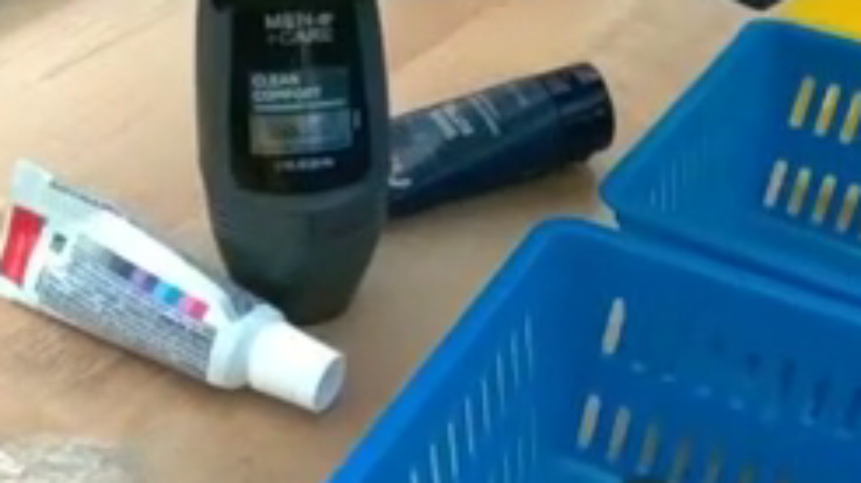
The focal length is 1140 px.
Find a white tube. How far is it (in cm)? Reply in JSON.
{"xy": [162, 295], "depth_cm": 27.0}
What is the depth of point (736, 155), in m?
0.314
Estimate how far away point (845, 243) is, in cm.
32.2
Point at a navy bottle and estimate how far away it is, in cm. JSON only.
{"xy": [495, 127], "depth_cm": 33.4}
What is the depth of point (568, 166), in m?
0.359
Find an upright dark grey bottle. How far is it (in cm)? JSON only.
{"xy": [288, 138], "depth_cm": 26.1}
